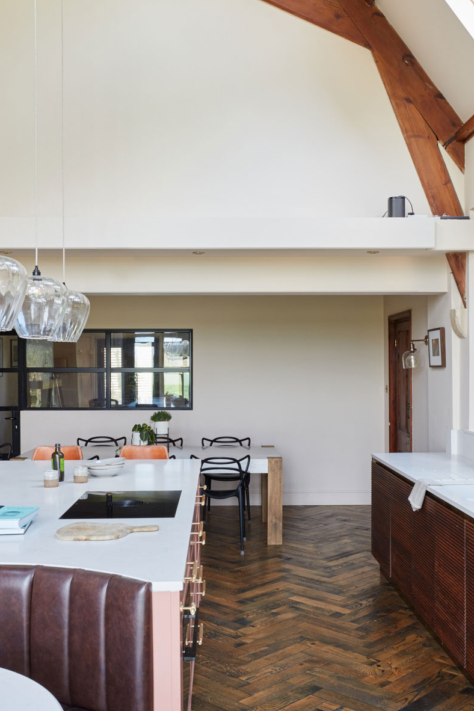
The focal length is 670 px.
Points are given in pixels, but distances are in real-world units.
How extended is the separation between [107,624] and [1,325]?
3.43 feet

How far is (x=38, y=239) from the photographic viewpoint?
4.85m

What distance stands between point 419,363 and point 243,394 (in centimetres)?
224

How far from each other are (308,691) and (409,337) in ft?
13.4

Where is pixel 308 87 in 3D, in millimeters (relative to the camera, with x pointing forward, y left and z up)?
(5066, -537, 2010)

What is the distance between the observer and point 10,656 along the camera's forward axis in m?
2.19

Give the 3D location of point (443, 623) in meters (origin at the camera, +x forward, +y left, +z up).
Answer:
(3.36, -1.05, -1.37)

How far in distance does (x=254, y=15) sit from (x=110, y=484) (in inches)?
143

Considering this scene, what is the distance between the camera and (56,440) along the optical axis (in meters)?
7.54

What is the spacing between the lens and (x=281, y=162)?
5.03 metres

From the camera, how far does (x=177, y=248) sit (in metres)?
4.80

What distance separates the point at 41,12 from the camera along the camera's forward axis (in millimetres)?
5079

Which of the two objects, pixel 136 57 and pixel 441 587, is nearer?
pixel 441 587

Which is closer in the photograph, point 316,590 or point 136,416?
point 316,590

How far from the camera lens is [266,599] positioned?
4.38 m

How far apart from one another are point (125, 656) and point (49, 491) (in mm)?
1645

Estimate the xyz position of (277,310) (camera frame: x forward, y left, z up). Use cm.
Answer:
(744, -45, 50)

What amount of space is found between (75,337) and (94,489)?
2.95 ft

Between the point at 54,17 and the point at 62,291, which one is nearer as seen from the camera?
the point at 62,291

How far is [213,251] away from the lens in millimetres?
5025

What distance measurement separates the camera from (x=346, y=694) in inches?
121

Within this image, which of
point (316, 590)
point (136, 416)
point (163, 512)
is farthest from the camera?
point (136, 416)

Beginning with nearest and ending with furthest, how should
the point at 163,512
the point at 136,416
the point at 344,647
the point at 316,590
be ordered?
the point at 163,512
the point at 344,647
the point at 316,590
the point at 136,416
